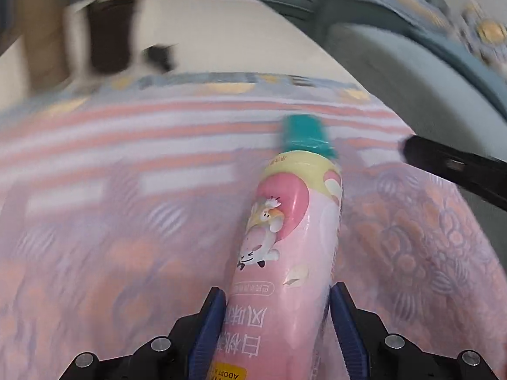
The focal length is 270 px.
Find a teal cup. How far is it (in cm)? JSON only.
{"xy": [306, 136], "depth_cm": 20.8}
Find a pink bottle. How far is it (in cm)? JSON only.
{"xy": [279, 299], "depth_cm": 10.4}
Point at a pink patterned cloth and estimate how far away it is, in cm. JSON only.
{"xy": [61, 251], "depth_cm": 13.3}
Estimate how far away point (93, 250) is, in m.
0.142
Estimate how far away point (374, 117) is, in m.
0.324
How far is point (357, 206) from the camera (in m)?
0.226
